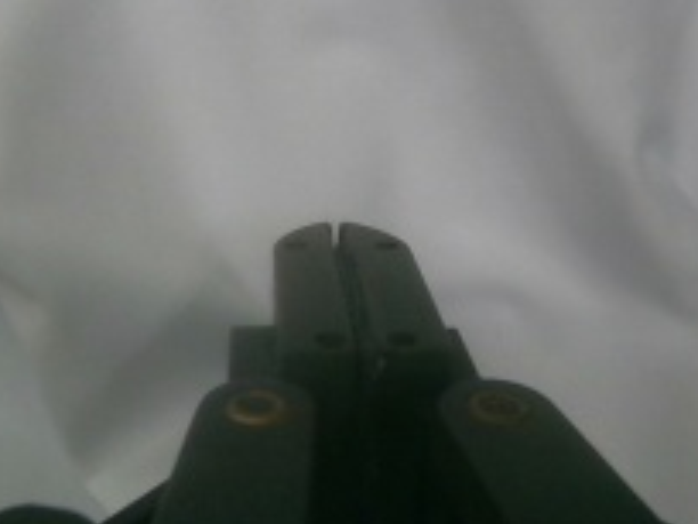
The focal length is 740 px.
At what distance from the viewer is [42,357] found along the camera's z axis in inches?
5.07

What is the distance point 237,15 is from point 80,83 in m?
0.038

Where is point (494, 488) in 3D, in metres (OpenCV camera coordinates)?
(0.012, 0.019, 0.065)

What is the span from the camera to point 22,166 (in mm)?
143

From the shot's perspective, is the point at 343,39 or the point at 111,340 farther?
the point at 343,39

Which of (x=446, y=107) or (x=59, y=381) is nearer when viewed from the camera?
(x=59, y=381)

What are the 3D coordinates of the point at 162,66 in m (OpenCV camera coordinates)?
(-0.041, -0.043, 0.157)

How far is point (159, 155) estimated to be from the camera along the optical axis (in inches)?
5.91

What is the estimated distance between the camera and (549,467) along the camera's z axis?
67 millimetres

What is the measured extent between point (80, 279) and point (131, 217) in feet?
0.054

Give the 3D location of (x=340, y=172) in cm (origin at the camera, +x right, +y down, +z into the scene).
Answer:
(-0.2, -1.9, 15.6)

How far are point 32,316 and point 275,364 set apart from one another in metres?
0.067

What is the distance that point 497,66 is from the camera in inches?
6.60

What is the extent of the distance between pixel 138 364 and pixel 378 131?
7.1 cm

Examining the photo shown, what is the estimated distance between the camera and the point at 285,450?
2.70 inches

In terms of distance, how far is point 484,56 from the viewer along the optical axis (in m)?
0.168

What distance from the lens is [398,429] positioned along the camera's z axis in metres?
0.083

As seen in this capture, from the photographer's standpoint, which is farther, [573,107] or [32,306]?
[573,107]

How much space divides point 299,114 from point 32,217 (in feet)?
0.196

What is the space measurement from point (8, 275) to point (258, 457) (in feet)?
0.286

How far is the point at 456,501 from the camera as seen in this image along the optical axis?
0.071 m
